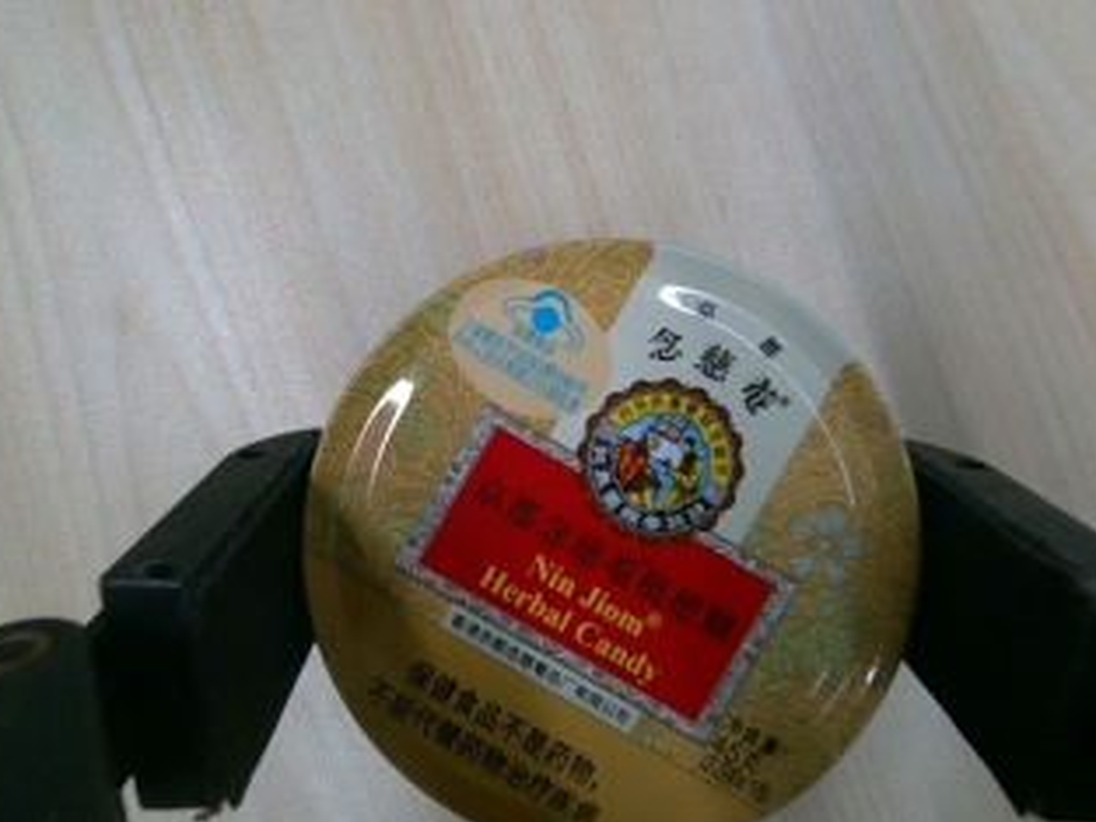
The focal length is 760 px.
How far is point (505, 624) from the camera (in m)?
0.074
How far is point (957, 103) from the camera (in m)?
0.125
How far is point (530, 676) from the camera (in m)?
0.074
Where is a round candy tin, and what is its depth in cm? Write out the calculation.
Position in the image: (611, 515)
Opposite edges: (306, 538), (915, 538)
Size in pixels = 915 - 306 = 609 px
True size ≈ 5.9 cm
Distance from the camera = focal length * true size / size in pixels = 760 * 5.9 / 609 = 7.4 cm
